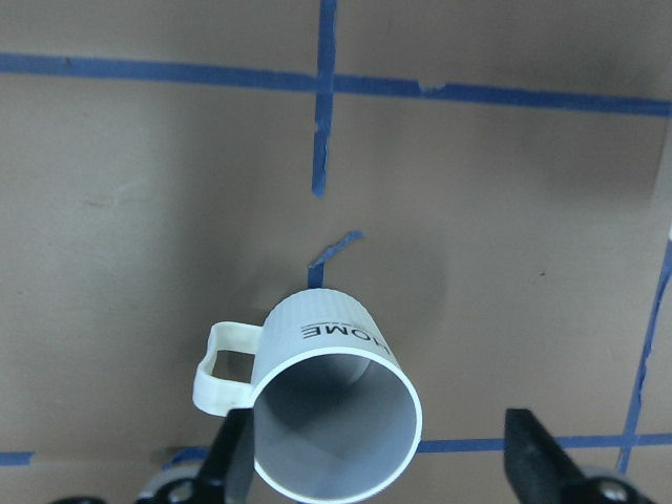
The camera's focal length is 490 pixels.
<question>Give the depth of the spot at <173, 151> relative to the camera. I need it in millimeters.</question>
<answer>Around 278 mm.</answer>
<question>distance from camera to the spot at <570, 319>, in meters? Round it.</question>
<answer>Somewhere near 0.34 m.</answer>
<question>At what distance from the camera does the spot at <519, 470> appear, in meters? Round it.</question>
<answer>Close to 0.14 m.</answer>
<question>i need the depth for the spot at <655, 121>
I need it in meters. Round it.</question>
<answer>The camera is 0.31 m from the spot at <655, 121>.</answer>
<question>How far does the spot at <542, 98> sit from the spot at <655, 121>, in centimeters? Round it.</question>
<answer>About 8 cm, straight-line.</answer>
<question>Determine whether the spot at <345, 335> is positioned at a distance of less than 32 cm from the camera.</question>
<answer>yes</answer>
